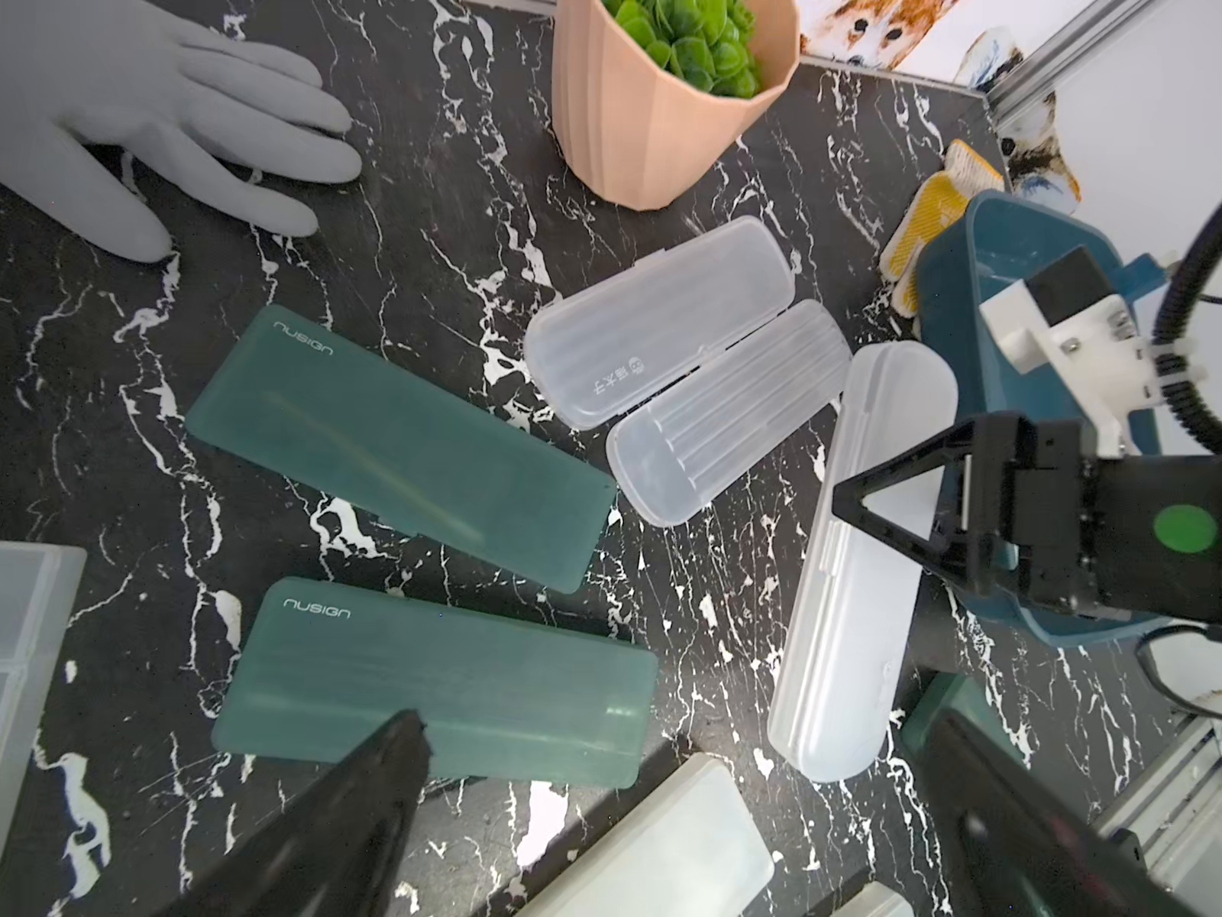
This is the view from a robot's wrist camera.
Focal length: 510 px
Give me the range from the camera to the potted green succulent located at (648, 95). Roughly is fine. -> approximately 10 inches
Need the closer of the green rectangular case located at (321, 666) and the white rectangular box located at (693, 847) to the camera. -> the green rectangular case
